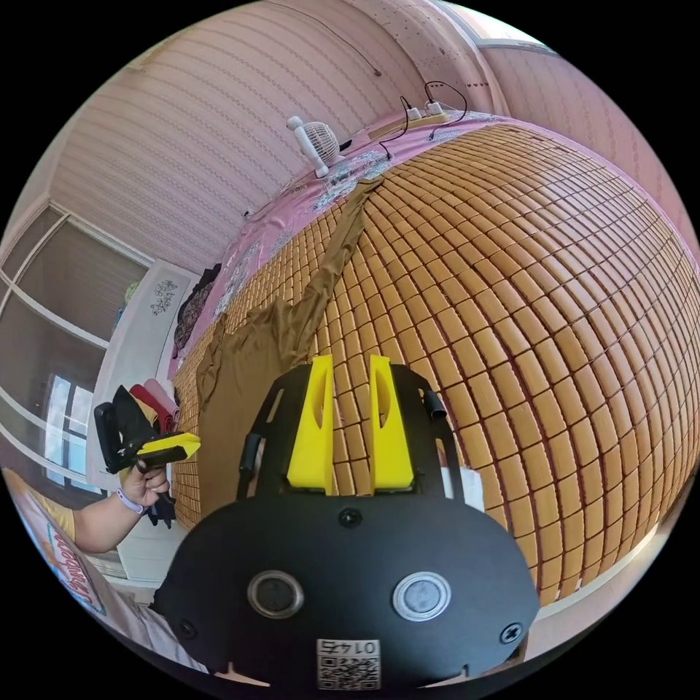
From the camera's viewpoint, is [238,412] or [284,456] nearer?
[284,456]

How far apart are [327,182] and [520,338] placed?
688 mm

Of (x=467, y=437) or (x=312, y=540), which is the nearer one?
(x=312, y=540)

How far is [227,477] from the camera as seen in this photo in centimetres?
28.8

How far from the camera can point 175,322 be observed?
3.451 feet

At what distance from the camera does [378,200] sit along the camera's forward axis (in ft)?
1.021

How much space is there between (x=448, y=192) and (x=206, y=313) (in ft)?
3.016

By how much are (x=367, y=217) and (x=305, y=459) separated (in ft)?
1.212

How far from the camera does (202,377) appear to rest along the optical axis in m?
0.438

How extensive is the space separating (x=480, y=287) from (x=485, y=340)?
5.4 centimetres

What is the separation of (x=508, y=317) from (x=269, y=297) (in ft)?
1.348

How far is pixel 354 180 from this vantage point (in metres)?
0.419

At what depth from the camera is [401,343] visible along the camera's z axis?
0.633 feet

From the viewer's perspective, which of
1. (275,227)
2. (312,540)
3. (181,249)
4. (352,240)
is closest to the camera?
(312,540)

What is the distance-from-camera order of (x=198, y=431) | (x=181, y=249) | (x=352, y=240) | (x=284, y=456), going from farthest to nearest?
(x=181, y=249)
(x=198, y=431)
(x=352, y=240)
(x=284, y=456)

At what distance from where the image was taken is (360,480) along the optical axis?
0.169 m

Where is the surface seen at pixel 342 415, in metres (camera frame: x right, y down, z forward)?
(-0.009, 0.059, 0.204)

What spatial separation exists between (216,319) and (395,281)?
25.07 inches

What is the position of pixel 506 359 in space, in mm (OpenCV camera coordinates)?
(120, 2, 132)

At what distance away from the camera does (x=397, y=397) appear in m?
0.085

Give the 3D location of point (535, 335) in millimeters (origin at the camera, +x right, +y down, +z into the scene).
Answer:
(145, -17, 122)

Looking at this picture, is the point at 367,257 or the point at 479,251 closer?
the point at 479,251

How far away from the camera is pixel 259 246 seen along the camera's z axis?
2.036 ft
